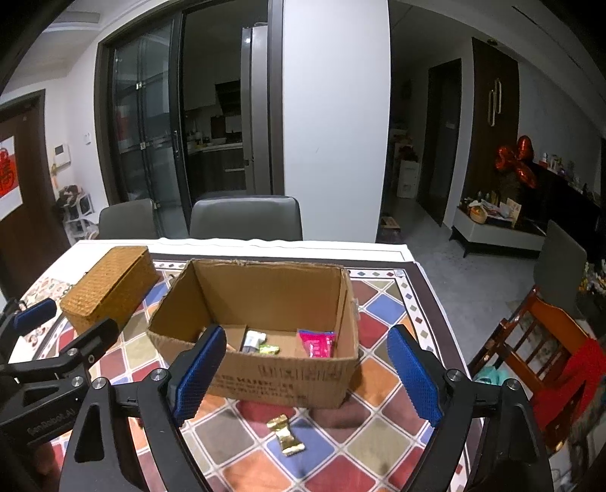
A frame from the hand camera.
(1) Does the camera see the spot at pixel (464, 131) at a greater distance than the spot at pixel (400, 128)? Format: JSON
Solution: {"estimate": false}
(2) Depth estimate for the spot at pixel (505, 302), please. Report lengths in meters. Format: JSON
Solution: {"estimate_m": 1.40}
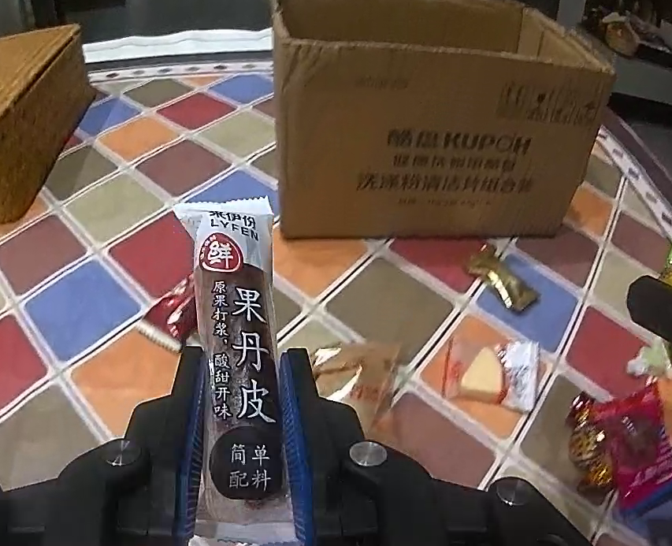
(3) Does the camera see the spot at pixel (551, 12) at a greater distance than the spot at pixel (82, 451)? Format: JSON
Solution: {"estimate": true}
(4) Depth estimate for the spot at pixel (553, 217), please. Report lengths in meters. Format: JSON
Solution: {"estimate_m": 0.36}
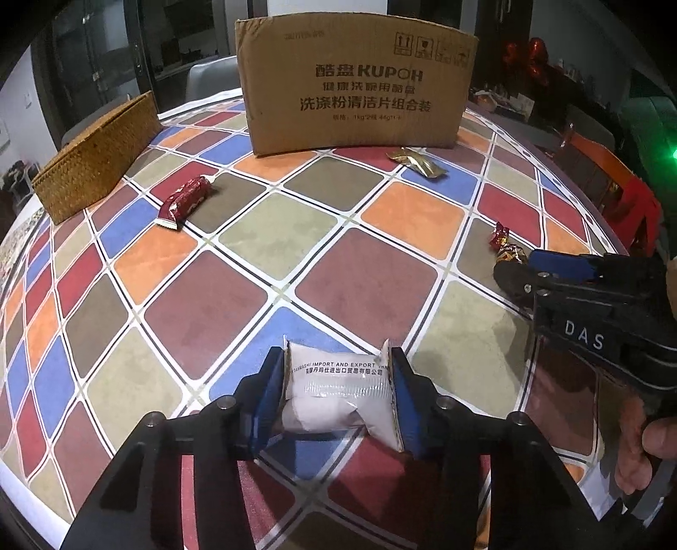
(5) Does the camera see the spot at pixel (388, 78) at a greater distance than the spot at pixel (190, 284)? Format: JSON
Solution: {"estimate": true}
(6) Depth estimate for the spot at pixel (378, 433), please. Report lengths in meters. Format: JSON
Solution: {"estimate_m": 0.09}
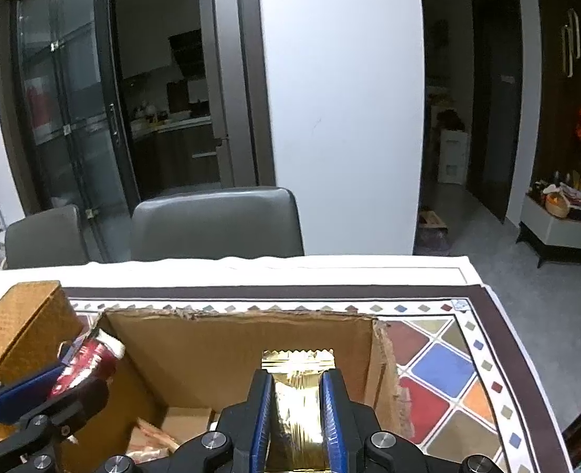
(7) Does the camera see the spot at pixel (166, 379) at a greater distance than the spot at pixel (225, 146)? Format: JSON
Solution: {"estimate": false}
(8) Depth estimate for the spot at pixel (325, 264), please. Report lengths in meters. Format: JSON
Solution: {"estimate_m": 0.57}
